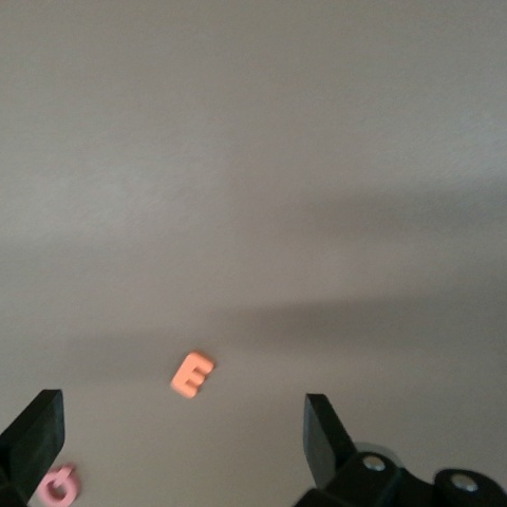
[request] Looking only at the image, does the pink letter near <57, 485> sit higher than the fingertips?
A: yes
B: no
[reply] B
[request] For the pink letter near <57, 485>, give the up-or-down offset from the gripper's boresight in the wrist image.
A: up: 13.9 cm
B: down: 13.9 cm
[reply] B
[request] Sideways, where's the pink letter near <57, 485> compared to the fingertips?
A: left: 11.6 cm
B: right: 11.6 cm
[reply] A
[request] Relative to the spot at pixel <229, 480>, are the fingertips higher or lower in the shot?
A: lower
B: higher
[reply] B
